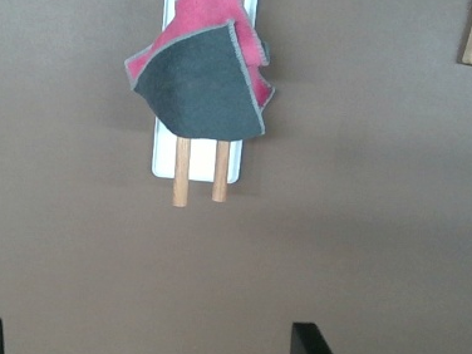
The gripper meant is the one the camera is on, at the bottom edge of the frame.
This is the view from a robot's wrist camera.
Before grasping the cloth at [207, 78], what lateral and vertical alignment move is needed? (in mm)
34 mm to the right / 114 mm up.
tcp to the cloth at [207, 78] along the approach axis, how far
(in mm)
275 mm.
